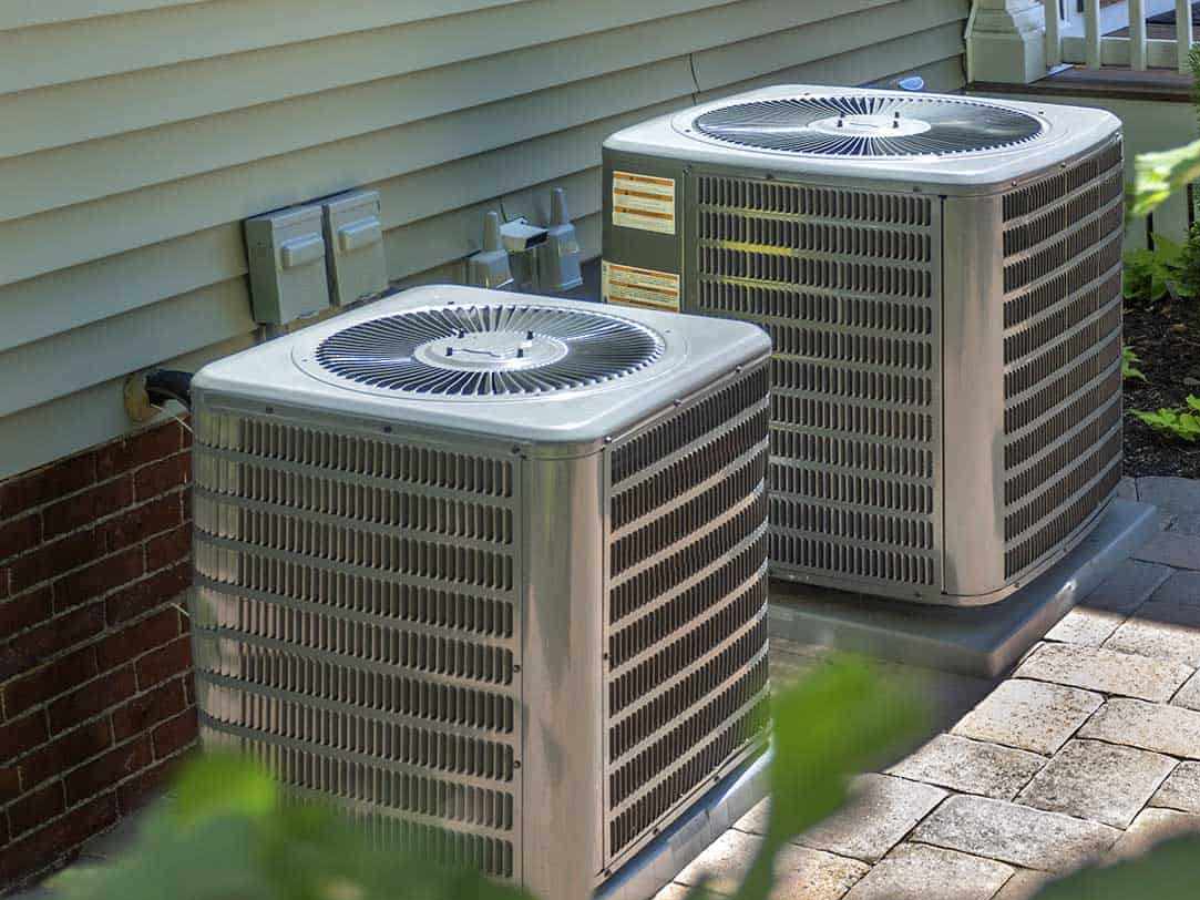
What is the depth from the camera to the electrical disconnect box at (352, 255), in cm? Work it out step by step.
Edges: (350, 192), (359, 302)
Actual size parallel to the image plane ~ 25.8 cm
Apparent size = sqrt((359 - 350)**2 + (302 - 192)**2) = 110 px
Focal length ~ 1720 px
Distance = focal length * actual size / apparent size = 1720 * 25.8 / 110 = 403.4 cm
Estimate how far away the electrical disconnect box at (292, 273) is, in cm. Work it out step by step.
Edges: (280, 209), (292, 323)
Actual size parallel to the image plane ~ 25.4 cm
Apparent size = sqrt((292 - 280)**2 + (323 - 209)**2) = 115 px
Distance = focal length * actual size / apparent size = 1720 * 25.4 / 115 = 379.9 cm
